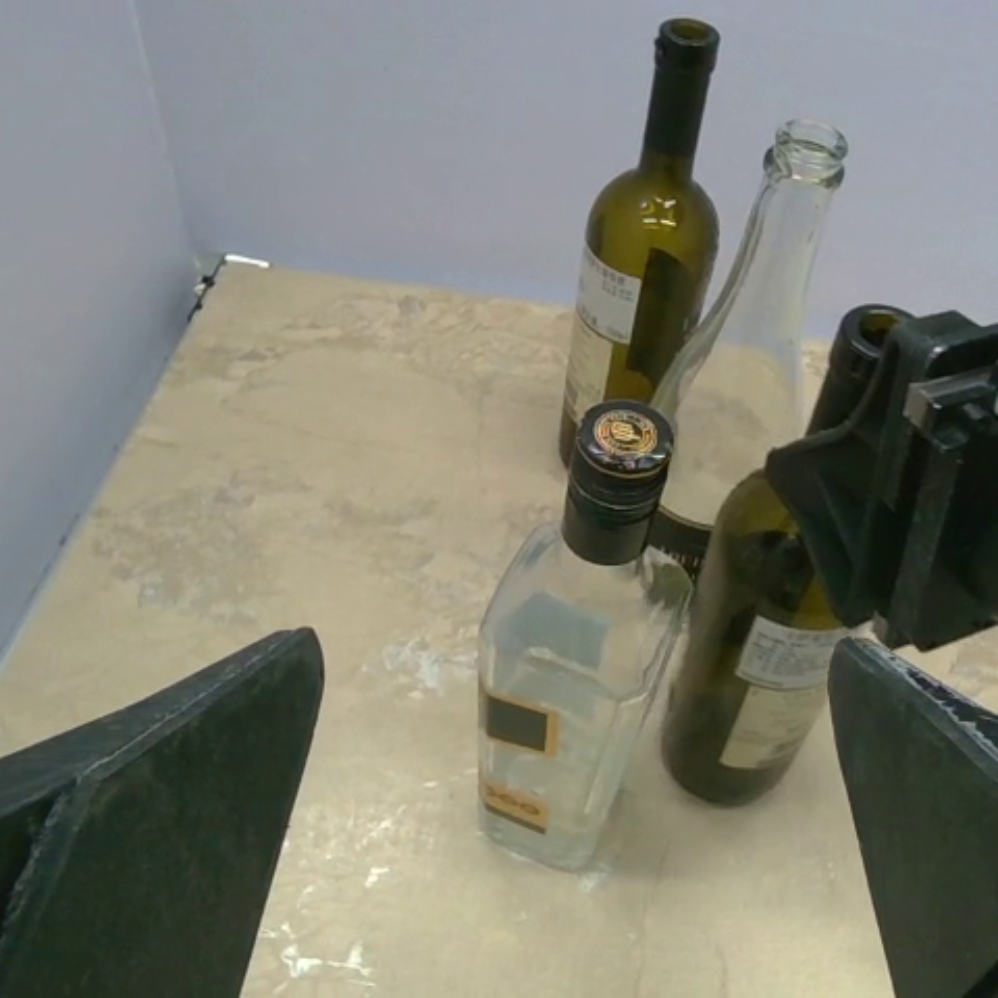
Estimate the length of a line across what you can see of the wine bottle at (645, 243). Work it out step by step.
Actual size ≈ 7.3 cm
Endpoints: (584, 236), (716, 253)
Size in pixels = √((716 − 584)² + (253 − 236)²) = 133 px
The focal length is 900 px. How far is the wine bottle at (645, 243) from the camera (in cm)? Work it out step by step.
Distance from the camera = focal length × actual size / size in pixels = 900 × 7.3 / 133 = 49.4 cm
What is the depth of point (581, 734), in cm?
33.5
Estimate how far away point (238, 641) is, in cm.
50.6
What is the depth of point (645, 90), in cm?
62.2
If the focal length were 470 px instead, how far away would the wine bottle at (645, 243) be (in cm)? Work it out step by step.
Distance from the camera = focal length × actual size / size in pixels = 470 × 7.3 / 133 = 25.8 cm
